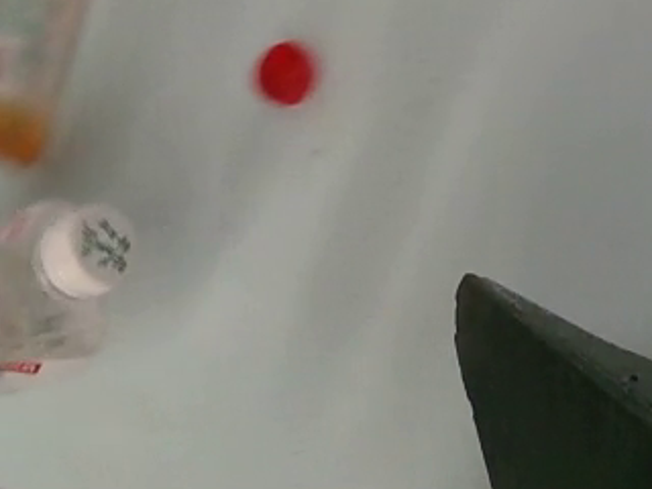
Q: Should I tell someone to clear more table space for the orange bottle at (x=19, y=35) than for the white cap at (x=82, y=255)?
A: yes
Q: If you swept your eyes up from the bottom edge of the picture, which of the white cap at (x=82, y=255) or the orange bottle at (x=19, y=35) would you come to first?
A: the white cap
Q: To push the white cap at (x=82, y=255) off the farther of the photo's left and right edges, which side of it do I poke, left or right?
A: left
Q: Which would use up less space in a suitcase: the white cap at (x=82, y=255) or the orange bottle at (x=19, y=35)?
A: the white cap
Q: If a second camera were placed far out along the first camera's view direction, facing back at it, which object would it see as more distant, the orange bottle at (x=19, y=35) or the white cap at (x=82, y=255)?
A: the white cap
